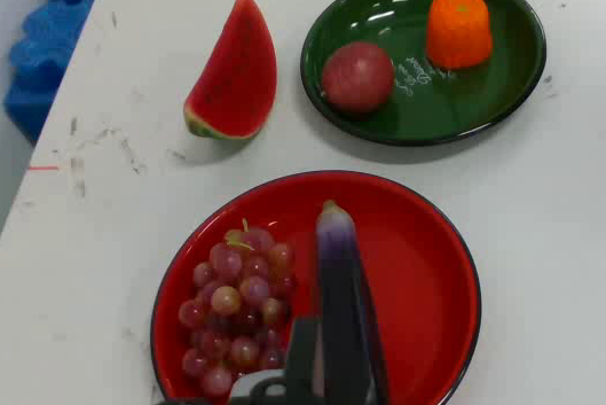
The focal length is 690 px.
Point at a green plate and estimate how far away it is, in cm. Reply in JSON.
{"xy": [437, 106], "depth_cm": 61.9}
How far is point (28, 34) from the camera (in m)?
0.82
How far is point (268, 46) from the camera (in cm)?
63.5
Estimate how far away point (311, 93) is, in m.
0.61
